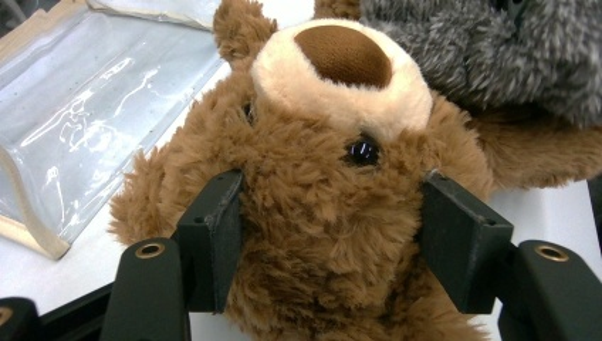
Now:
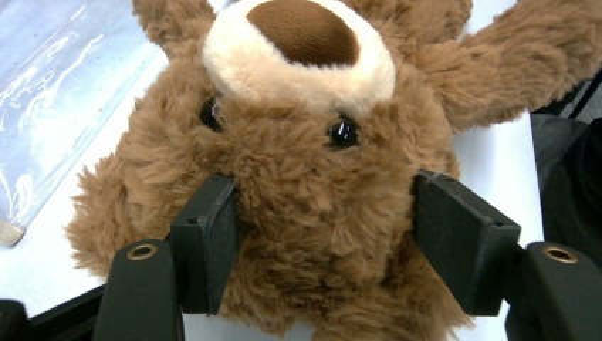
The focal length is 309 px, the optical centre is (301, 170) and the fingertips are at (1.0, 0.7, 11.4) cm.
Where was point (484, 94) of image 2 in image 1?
[538, 153]
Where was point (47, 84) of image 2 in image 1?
[104, 104]
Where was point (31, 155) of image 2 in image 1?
[83, 170]
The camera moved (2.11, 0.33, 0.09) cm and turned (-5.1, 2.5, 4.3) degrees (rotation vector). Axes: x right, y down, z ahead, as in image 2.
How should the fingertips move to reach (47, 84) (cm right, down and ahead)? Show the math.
Same point in image 1: (104, 104)
Lens distortion: small
With the camera's turn undone = (104, 104) rotated by (5.1, -2.5, -4.3) degrees = (74, 89)
Disparity in x = 74 − 47 = 27 px
Pixels from centre = 74 − 301 = -227 px
Depth = (focal length × move right − pixels from centre × move ahead) / disparity = (309 × 2.11 − (-227) × 0.09) / 27 = (651.99 − (-20.43)) / 27 = 672.42 / 27 = 24.9 cm
Right of the camera ≈ -20.7 cm
Down from the camera ≈ -7.0 cm
From the fingertips = (right, down, depth) − fingertips = (-20.7, -7.0, 24.9) − (1.0, 0.7, 11.4) = (-21.7, -7.7, 13.5) cm
If I closed now, would that point be between the fingertips? no
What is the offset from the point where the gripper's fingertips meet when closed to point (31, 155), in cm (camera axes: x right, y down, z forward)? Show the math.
Same point in image 1: (83, 170)
Lens distortion: small
With the camera's turn undone = (83, 170) rotated by (5.1, -2.5, -4.3) degrees = (61, 159)
Disparity in x = 61 − 31 = 30 px
Pixels from centre = 61 − 301 = -240 px
Depth = (focal length × move right − pixels from centre × move ahead) / disparity = (309 × 2.11 − (-240) × 0.09) / 30 = (651.99 − (-21.6)) / 30 = 673.59 / 30 = 22.5 cm
Right of the camera = (x − centre x) × depth / focal length = (31 − 301) × 22.5 / 309 = -19.7 cm
Down from the camera = (y − centre y) × depth / focal length = (155 − 170) × 22.5 / 309 = -1.1 cm
From the fingertips = (right, down, depth) − fingertips = (-19.7, -1.1, 22.5) − (1.0, 0.7, 11.4) = (-20.7, -1.8, 11.1) cm
If I closed now, would that point be between the fingertips? no
